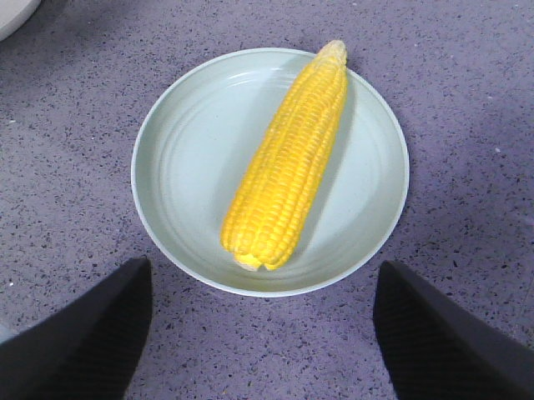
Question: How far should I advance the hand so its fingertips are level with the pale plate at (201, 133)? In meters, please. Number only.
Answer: 0.216

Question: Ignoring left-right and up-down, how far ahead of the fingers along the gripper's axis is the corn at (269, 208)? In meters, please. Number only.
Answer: 0.133

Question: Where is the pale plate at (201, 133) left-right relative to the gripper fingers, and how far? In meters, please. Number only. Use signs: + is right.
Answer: -0.049

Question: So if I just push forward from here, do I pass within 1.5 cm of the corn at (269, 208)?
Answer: No.

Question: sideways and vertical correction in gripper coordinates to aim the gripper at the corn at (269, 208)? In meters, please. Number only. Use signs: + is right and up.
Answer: (0.003, -0.034)

